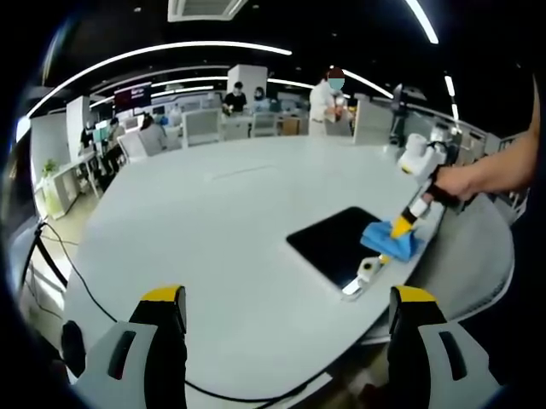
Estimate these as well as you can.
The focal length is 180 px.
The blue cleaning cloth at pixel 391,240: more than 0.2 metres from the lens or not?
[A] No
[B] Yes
[B]
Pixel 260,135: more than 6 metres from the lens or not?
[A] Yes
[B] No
[B]
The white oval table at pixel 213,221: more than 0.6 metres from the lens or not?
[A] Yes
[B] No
[B]
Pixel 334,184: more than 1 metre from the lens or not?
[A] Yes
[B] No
[B]
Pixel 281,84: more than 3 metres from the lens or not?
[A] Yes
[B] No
[A]
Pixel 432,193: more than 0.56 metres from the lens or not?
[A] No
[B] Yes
[A]
